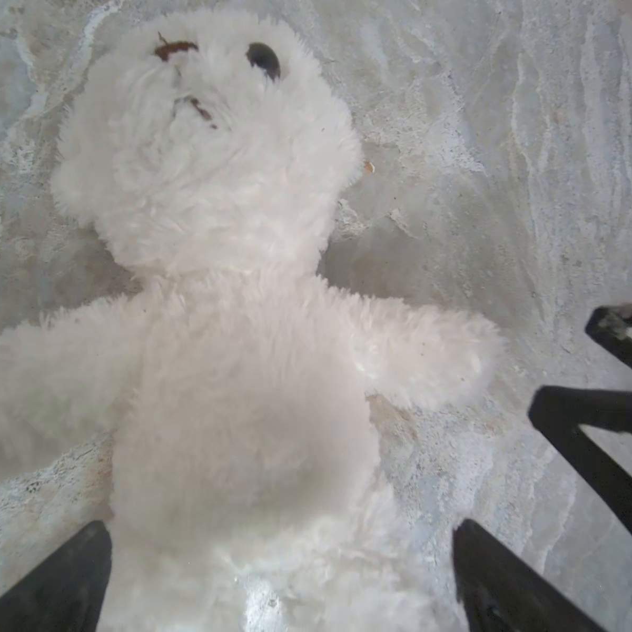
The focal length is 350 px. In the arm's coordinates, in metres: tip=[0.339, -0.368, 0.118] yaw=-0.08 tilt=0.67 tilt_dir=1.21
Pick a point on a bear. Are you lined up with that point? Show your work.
Bear: pixel (229, 383)
Going straight down, the gripper lands at: (258, 508)
Offset right in the picture ≈ -0.011 m
Offset up in the picture ≈ 0.039 m
Picture right, in the arm's axes = (cos(yaw), sin(yaw)) = (cos(-0.08), sin(-0.08)) = (0.997, -0.080)
Picture up, in the arm's axes = (-sin(yaw), cos(yaw)) = (0.080, 0.997)
Move = offset right × picture right + offset up × picture up = -0.011 × (0.997, -0.080) + 0.039 × (0.080, 0.997) = (-0.008, 0.040) m
New position = tip + move = (0.339, -0.368) + (-0.008, 0.040) = (0.331, -0.328) m
Length of the move = √((-0.008)² + 0.040²) = 0.041 m
Lined up (within 0.02 m)? 0.041 ≥ 0.02, so no
